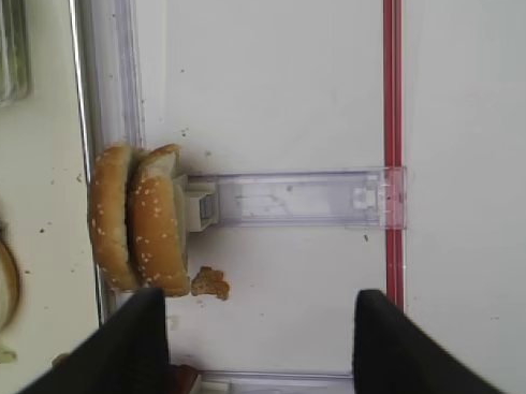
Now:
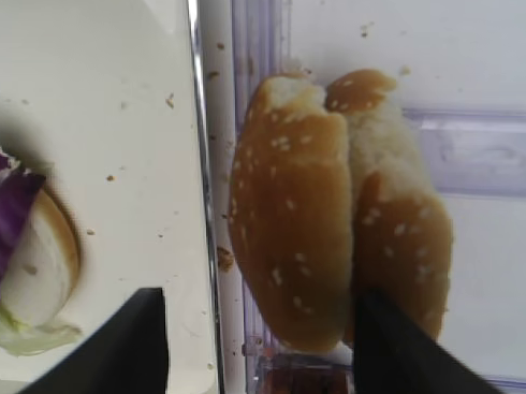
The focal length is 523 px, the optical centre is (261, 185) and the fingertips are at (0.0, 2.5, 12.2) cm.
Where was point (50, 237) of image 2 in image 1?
out of view
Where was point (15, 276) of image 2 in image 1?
out of view
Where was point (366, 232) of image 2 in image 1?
[136, 197]
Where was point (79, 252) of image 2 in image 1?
[19, 286]
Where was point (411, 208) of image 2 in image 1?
[152, 182]
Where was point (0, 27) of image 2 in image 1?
out of view
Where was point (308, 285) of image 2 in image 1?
[102, 218]
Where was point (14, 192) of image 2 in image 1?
out of view
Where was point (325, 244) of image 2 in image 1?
[110, 197]
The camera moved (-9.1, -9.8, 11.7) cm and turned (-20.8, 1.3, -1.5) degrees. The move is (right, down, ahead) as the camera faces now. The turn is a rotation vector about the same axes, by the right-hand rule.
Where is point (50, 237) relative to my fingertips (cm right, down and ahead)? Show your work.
In image 1: out of view, so can't triangulate
Depth ≈ 22.3 cm
Right of the camera = (x − centre x) × depth / focal length = (50 − 261) × 22.3 / 523 = -9.0 cm
Down from the camera = (y − centre y) × depth / focal length = (237 − 185) × 22.3 / 523 = 2.2 cm
Offset = (right, down, depth) − fingertips = (-9.0, 2.2, 22.3) − (0.0, 2.5, 12.2) = (-9.0, -0.3, 10.1) cm
Between the fingers? no
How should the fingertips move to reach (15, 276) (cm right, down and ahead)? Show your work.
In image 1: out of view, so can't triangulate
Depth ≈ 23.7 cm
Right of the camera = (x − centre x) × depth / focal length = (15 − 261) × 23.7 / 523 = -11.1 cm
Down from the camera = (y − centre y) × depth / focal length = (276 − 185) × 23.7 / 523 = 4.1 cm
Offset = (right, down, depth) − fingertips = (-11.1, 4.1, 23.7) − (0.0, 2.5, 12.2) = (-11.1, 1.6, 11.5) cm
Between the fingers? no
